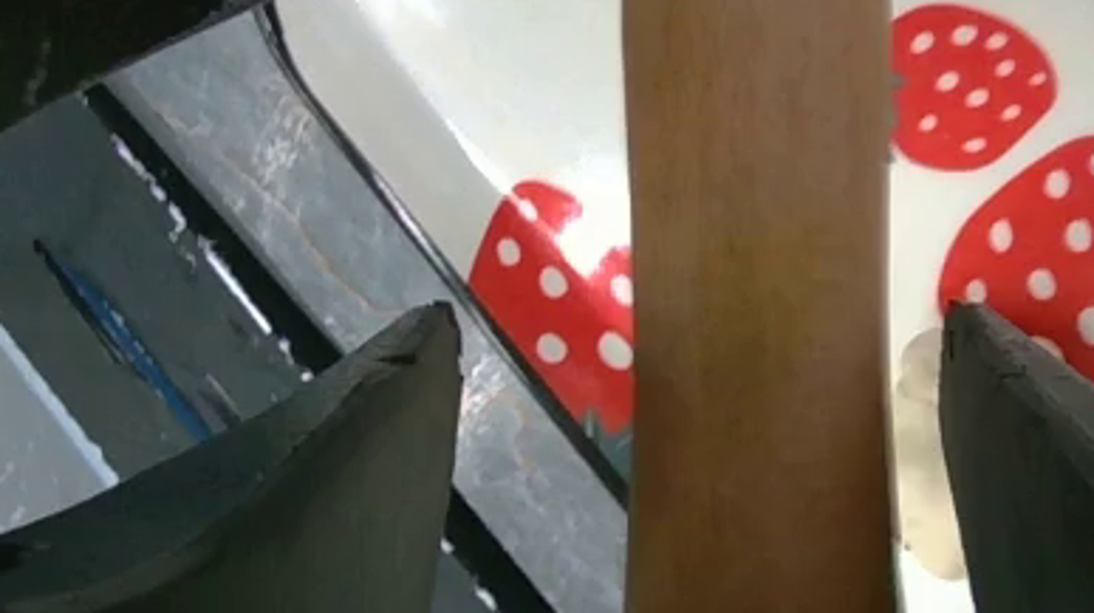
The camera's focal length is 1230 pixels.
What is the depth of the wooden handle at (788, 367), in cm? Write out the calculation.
Actual size ≈ 2.3 cm
Endpoints: (637, 367), (883, 367)
Size in the image = 883 − 637 = 246 px
Depth = focal length × actual size ÷ size in the image = 1230 × 2.3 ÷ 246 = 11.5 cm
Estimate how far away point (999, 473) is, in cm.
11.7
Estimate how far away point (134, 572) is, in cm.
7.0
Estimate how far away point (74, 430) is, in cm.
43.4
